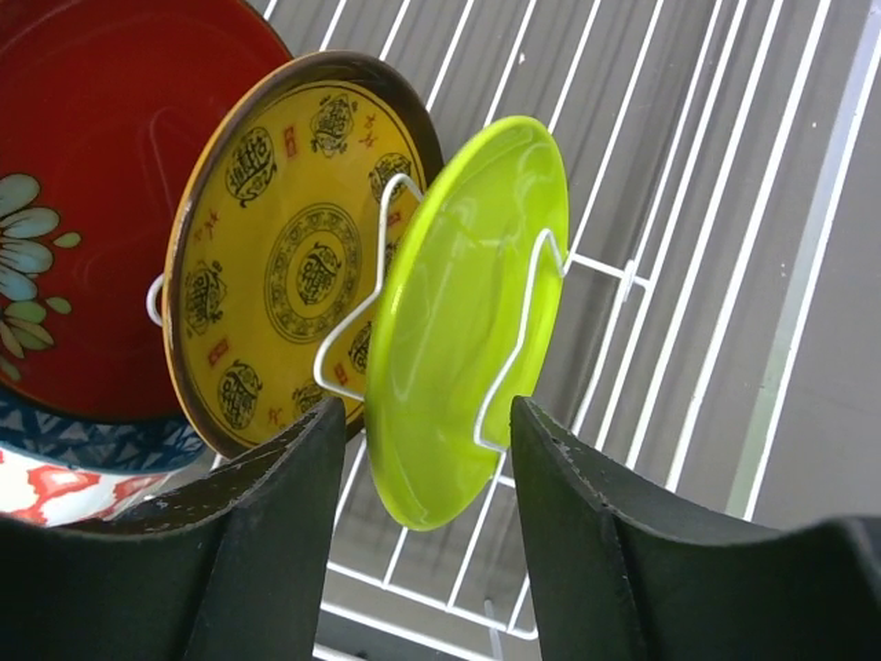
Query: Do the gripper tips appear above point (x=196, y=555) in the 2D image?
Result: yes
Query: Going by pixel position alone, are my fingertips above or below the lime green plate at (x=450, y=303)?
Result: below
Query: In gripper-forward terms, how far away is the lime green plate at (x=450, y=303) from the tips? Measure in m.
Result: 0.04
